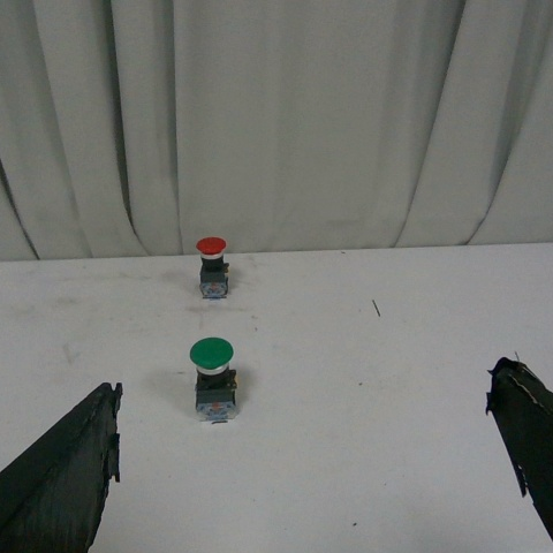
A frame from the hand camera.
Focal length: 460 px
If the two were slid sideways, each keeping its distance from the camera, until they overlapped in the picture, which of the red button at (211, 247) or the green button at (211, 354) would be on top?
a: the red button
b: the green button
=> b
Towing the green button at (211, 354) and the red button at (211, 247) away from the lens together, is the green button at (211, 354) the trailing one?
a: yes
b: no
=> a
